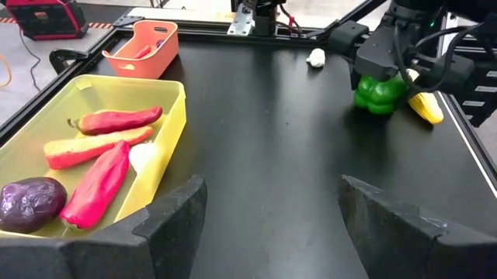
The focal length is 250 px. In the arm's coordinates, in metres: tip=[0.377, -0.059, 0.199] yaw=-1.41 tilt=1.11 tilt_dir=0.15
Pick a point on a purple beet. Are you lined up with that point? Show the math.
Purple beet: at (33, 197)
Where the gripper would land if it went straight down: below the picture
Gap right in the picture ≈ -0.248 m
Gap up in the picture ≈ 0.083 m
Picture right, in the arm's axes = (cos(yaw), sin(yaw)) = (cos(-1.41), sin(-1.41)) = (0.160, -0.987)
Picture up, in the arm's axes = (-sin(yaw), cos(yaw)) = (0.987, 0.160)
Move = gap right × picture right + gap up × picture up = -0.248 × (0.160, -0.987) + 0.083 × (0.987, 0.160) = (0.042, 0.258) m
Target = tip + move = (0.377, -0.059) + (0.042, 0.258) = (0.419, 0.199) m
Distance to move = √(0.042² + 0.258²) = 0.261 m
Lined up (within 0.02 m)? 0.261 ≥ 0.02, so no
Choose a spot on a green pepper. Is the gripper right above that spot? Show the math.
Green pepper: at (378, 94)
Where the gripper would land if it went straight down: below the picture
Gap right in the picture ≈ 0.190 m
Gap up in the picture ≈ 0.259 m
Picture right, in the arm's axes = (cos(yaw), sin(yaw)) = (cos(-1.41), sin(-1.41)) = (0.160, -0.987)
Picture up, in the arm's axes = (-sin(yaw), cos(yaw)) = (0.987, 0.160)
Move = gap right × picture right + gap up × picture up = 0.190 × (0.160, -0.987) + 0.259 × (0.987, 0.160) = (0.286, -0.146) m
Target = tip + move = (0.377, -0.059) + (0.286, -0.146) = (0.663, -0.205) m
Distance to move = √(0.286² + (-0.146)²) = 0.321 m
Lined up (within 0.02 m)? 0.321 ≥ 0.02, so no
